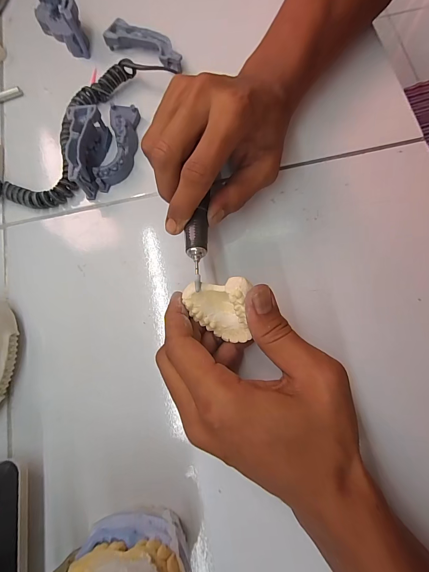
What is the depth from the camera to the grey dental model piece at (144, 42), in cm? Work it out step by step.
Edges: (104, 31), (182, 58)
True size across the view ≈ 8.6 cm
Size in pixels = √((182 - 104)² + (58 - 31)²) = 83 px
Focal length ≈ 300 px
Distance from the camera = focal length × true size / size in pixels = 300 × 8.6 / 83 = 31.1 cm
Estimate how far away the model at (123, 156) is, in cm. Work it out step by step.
Edges: (129, 106), (106, 192)
True size across the view ≈ 8.5 cm
Size in pixels = √((129 - 106)² + (192 - 106)²) = 89 px
Distance from the camera = focal length × true size / size in pixels = 300 × 8.5 / 89 = 28.7 cm
